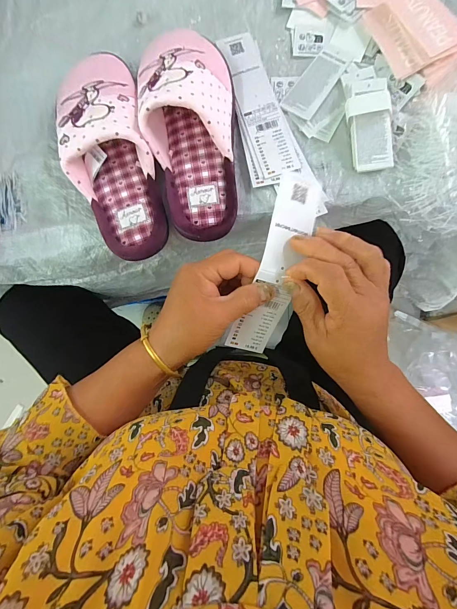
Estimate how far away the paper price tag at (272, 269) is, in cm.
30.4
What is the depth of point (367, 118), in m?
0.336
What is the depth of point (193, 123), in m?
0.298
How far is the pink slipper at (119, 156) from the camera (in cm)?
34.6
